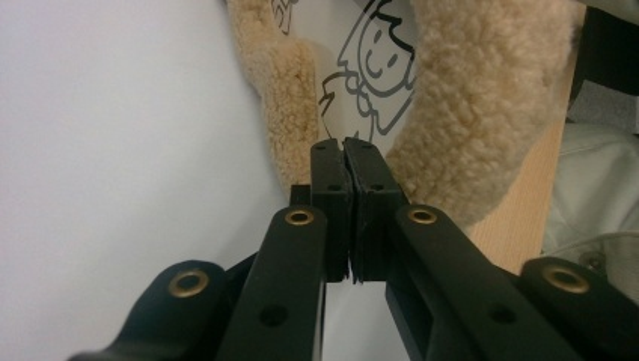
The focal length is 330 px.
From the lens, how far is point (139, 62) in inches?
7.86

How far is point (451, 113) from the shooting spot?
0.09 meters

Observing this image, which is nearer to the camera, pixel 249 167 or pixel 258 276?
pixel 258 276

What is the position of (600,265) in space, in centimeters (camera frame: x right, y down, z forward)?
(18.8, 5.7, 21.7)

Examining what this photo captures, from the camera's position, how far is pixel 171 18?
8.85 inches

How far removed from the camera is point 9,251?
5.30 inches

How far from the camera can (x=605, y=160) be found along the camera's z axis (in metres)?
0.29

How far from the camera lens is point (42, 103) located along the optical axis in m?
0.17

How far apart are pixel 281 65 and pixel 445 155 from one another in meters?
0.11

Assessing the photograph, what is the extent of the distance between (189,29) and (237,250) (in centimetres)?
16.2

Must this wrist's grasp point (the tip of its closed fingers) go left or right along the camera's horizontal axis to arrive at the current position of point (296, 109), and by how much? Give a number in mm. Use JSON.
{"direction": "left", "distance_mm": 22}

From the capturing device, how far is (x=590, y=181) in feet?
0.91

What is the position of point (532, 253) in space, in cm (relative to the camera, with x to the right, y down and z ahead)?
(12.8, 4.4, 19.4)

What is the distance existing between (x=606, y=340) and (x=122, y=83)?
22.6 centimetres

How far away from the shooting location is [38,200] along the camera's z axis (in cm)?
14.7

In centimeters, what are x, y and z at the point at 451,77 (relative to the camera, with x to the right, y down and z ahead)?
(3.5, -2.8, 8.8)

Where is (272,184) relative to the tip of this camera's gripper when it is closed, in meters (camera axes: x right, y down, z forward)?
(-0.035, 0.000, 0.058)

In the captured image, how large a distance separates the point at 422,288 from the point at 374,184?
0.106 ft

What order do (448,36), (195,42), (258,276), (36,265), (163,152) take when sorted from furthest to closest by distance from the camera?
(195,42), (163,152), (36,265), (448,36), (258,276)

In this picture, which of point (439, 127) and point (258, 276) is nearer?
point (258, 276)

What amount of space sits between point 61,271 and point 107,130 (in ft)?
0.24

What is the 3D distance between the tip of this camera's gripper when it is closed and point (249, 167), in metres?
0.08

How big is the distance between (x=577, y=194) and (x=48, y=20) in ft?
1.34

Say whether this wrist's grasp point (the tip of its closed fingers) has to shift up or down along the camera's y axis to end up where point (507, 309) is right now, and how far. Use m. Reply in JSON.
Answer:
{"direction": "down", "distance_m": 0.018}

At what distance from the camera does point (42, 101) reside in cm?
17.4

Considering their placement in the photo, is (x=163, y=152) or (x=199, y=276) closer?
(x=199, y=276)

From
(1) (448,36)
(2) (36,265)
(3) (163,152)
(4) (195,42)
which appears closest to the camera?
(1) (448,36)
